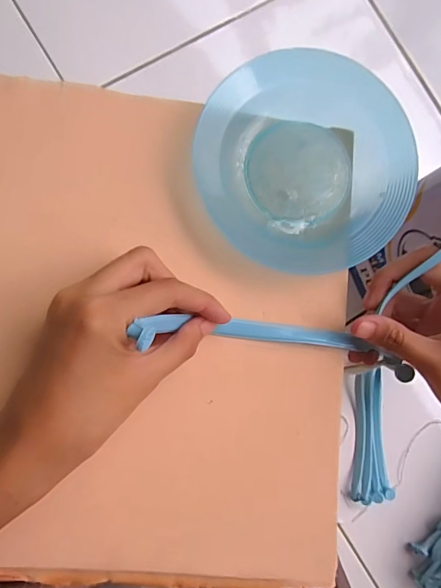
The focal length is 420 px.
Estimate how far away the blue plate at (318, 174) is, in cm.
25.5
